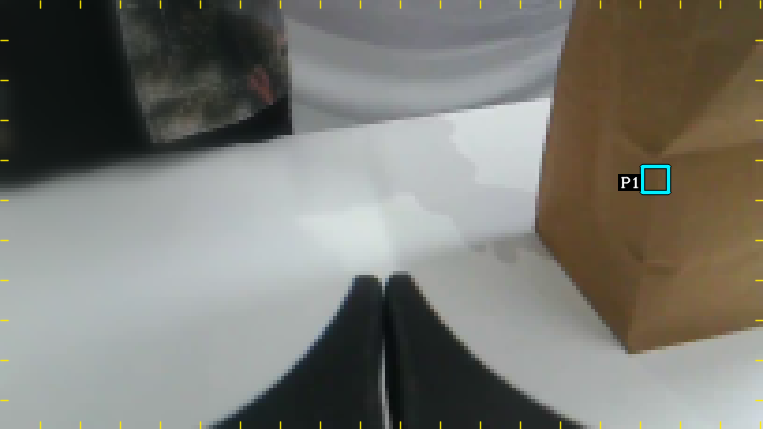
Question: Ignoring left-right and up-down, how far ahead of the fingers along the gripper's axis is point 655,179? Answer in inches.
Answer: 6.1 inches ahead.

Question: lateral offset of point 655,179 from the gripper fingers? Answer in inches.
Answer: It's 5.6 inches to the right.

